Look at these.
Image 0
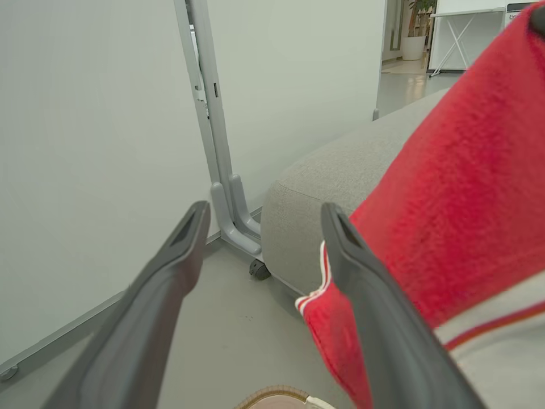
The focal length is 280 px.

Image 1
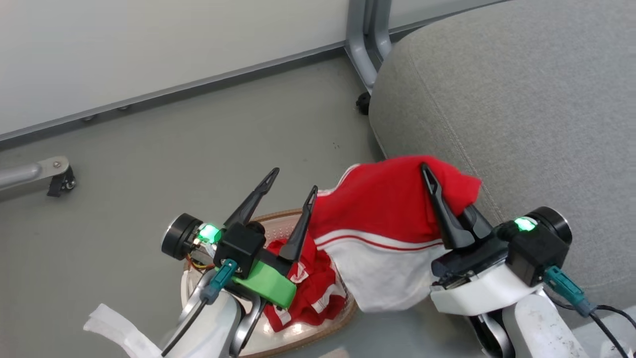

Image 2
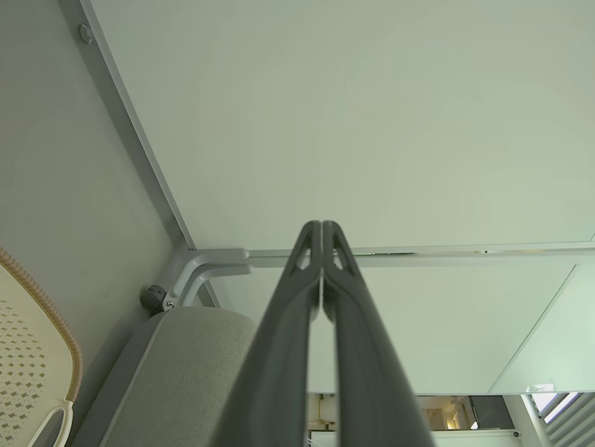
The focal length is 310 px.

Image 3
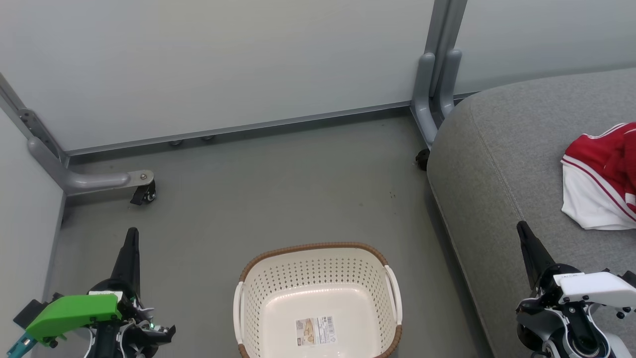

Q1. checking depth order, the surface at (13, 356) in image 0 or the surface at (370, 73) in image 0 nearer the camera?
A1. The surface at (13, 356) in image 0

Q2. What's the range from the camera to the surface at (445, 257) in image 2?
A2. 825 millimeters

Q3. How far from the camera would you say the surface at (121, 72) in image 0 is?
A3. 511 millimeters

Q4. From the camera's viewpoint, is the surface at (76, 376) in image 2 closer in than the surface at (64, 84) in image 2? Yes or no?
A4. Yes

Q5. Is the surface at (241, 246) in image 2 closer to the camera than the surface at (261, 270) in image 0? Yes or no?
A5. No

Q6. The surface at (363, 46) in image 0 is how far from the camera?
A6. 1082 millimeters

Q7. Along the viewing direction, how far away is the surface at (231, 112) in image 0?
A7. 728 millimeters

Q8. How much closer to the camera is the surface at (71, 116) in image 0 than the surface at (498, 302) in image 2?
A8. 438 millimeters

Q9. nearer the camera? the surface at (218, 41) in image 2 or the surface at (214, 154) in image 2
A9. The surface at (218, 41) in image 2

